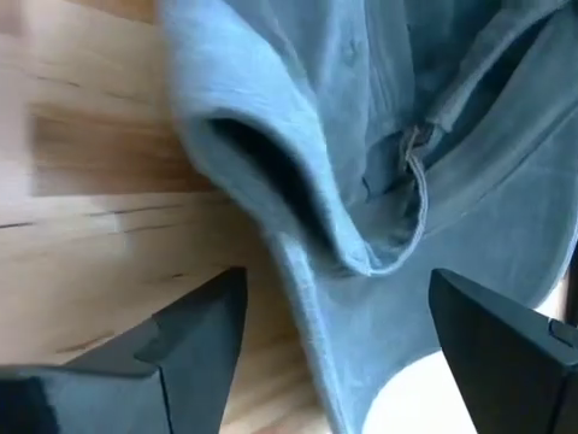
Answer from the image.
sensor-to-spot at x=25, y=174 distance ... 9.5 centimetres
the spot at x=55, y=110 camera distance ... 9.7 centimetres
the spot at x=517, y=111 camera depth ... 15.4 centimetres
the spot at x=523, y=119 distance from the spot at x=25, y=174 ... 17.0 centimetres
true distance the spot at x=455, y=339 to the spot at x=55, y=110 ... 11.1 centimetres
more distant of the spot at x=531, y=339 / the spot at x=455, y=339 ... the spot at x=455, y=339
